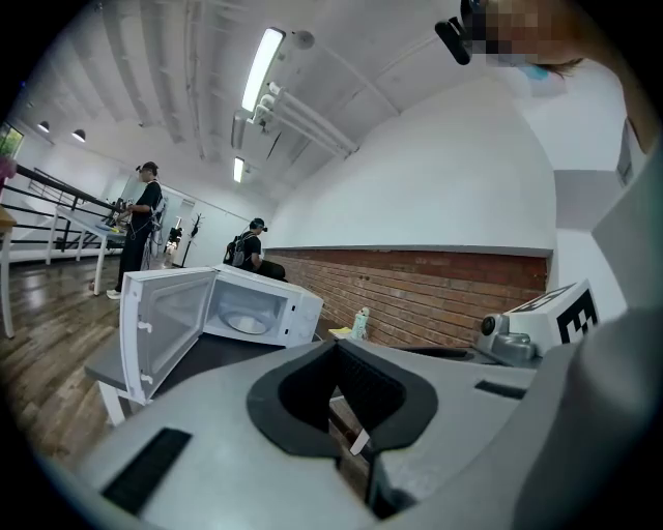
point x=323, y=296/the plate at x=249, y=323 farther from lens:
point x=323, y=296
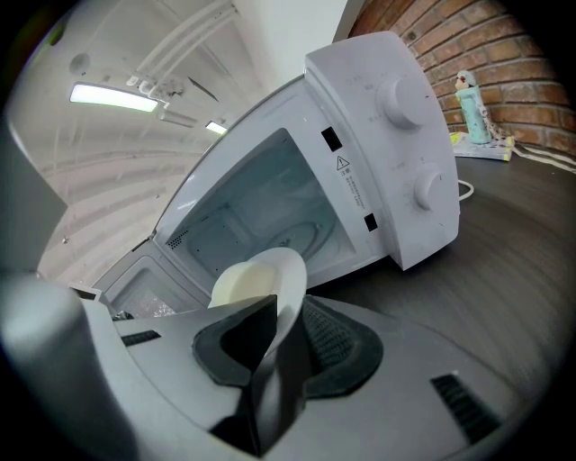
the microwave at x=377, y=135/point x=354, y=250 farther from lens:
point x=354, y=250
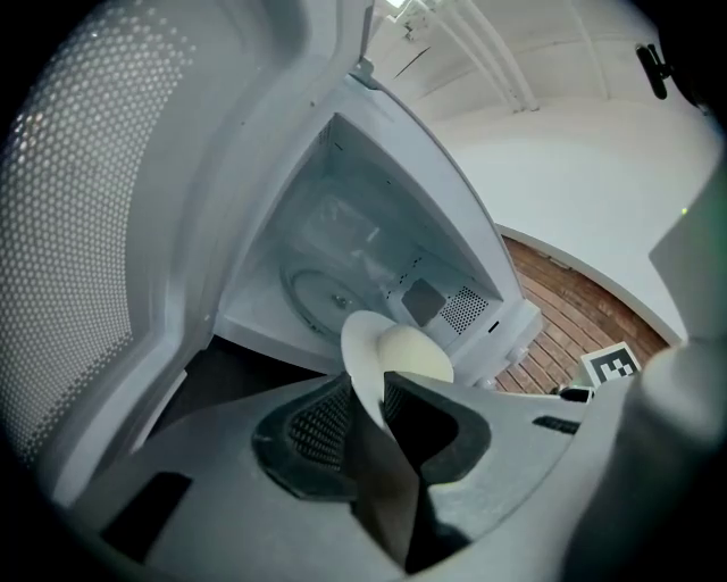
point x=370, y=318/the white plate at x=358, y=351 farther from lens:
point x=370, y=318
